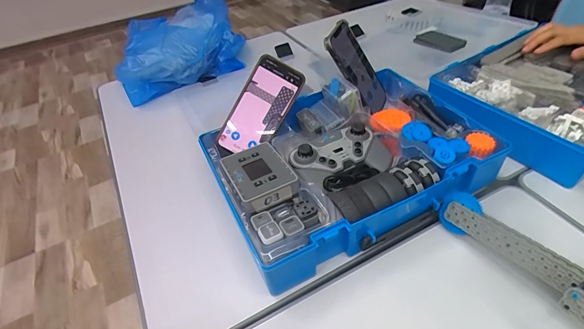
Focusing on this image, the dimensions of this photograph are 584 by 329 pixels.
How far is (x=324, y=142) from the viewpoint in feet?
1.658

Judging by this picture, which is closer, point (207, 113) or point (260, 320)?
point (260, 320)

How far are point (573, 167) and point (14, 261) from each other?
1.522 m

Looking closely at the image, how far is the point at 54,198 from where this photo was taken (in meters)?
1.337

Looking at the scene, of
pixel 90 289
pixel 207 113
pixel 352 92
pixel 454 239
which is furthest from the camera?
pixel 90 289

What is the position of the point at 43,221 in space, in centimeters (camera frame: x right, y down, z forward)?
(-94.5, 21.7, 128.0)

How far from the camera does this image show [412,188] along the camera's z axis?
16.29 inches

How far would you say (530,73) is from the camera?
1.895 ft

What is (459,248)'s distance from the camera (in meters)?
0.409

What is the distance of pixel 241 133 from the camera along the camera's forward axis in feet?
1.666

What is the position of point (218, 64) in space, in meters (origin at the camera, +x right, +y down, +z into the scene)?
(-0.162, -0.222, 0.744)

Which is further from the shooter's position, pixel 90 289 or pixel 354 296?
pixel 90 289

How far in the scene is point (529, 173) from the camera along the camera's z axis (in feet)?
1.606

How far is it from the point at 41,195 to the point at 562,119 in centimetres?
162.4

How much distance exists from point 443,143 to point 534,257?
0.557 ft

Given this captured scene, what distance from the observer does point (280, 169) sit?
0.432 m

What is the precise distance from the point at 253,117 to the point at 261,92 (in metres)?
0.040

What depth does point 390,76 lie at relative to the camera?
1.964 ft

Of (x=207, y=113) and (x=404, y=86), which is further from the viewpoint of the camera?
(x=207, y=113)

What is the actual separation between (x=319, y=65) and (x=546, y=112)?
452 mm

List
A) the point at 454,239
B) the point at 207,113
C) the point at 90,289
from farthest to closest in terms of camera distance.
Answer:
the point at 90,289 > the point at 207,113 > the point at 454,239

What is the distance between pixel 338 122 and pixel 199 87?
1.154 feet

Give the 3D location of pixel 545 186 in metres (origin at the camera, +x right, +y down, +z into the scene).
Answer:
(0.357, 0.032, 0.474)
